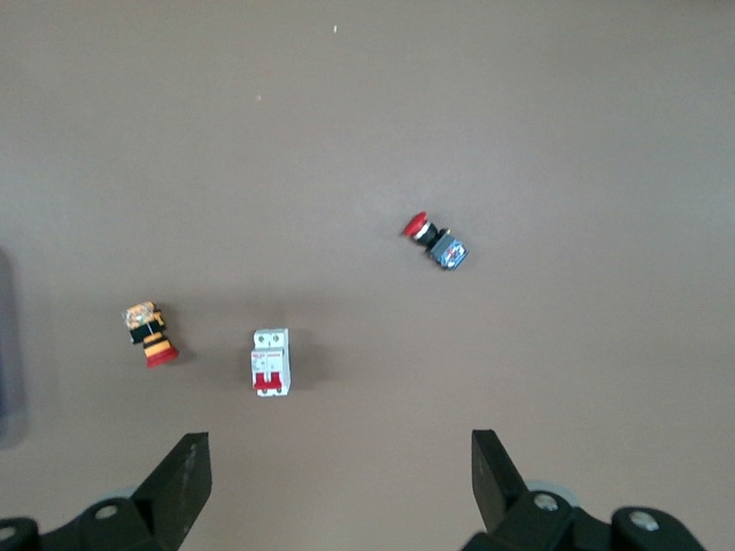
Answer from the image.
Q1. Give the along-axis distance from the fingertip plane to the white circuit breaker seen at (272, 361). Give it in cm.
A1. 34.6 cm or so.

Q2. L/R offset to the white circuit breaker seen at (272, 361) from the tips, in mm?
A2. I'd say 99 mm to the left.

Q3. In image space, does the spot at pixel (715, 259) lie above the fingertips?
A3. Yes.

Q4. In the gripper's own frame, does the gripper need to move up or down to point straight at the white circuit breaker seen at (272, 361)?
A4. Shift down.

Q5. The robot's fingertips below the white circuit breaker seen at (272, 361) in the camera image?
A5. Yes.

